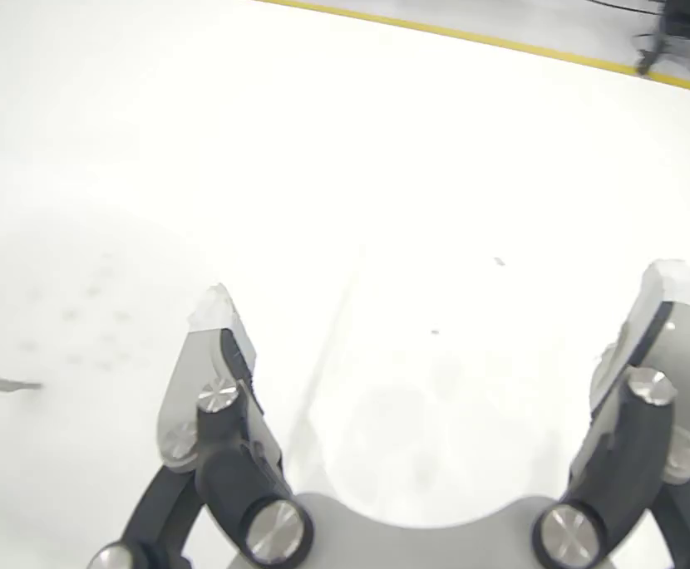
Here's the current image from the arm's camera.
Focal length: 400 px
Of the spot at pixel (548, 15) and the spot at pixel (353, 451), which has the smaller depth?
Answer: the spot at pixel (353, 451)
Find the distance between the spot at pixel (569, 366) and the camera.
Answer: 21.2 cm
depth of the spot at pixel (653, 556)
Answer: 16.4 cm
